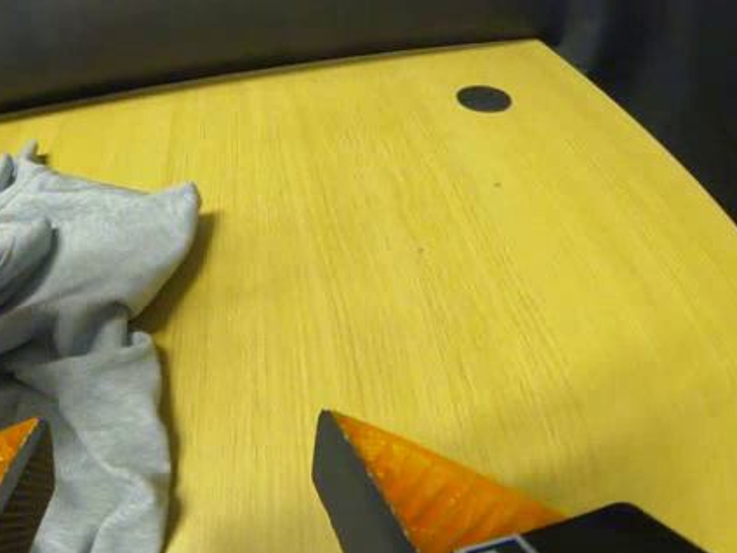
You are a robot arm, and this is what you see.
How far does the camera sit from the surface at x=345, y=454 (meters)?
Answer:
Looks like 0.140 meters.
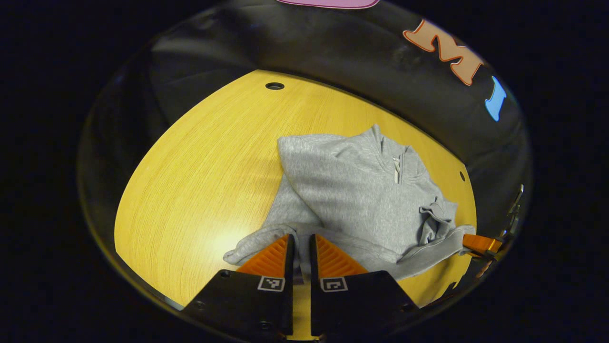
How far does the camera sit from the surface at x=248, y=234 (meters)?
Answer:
Looks like 0.169 meters.
